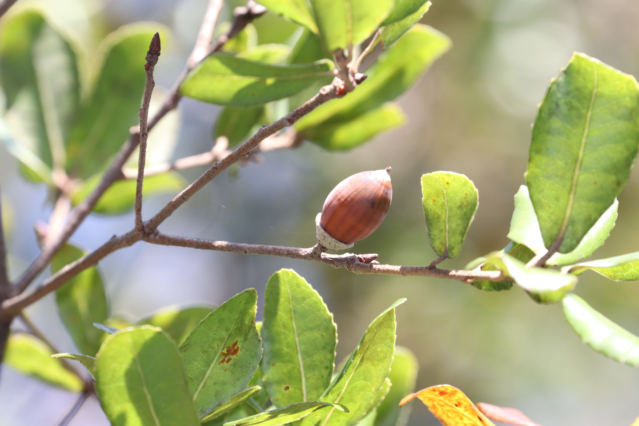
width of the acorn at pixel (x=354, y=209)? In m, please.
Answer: About 0.012 meters.
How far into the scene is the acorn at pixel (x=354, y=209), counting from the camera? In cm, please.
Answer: Roughly 13.5 centimeters from the viewpoint.
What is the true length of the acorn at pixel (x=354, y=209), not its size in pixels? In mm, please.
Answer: Around 21 millimeters, longest side.
